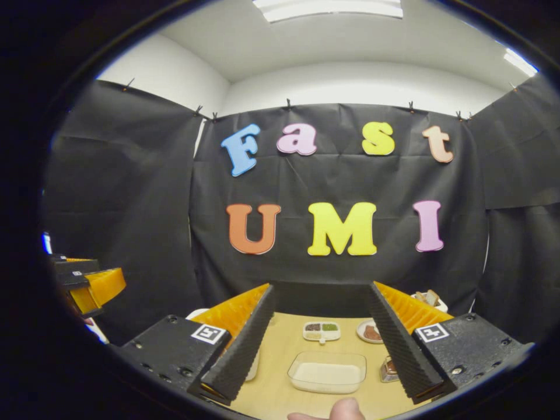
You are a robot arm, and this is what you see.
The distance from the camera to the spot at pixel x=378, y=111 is 92.4cm.
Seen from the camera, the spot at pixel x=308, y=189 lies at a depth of 98.9cm.
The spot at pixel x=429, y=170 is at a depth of 79.0cm.
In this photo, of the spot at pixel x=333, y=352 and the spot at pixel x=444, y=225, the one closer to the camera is the spot at pixel x=333, y=352.
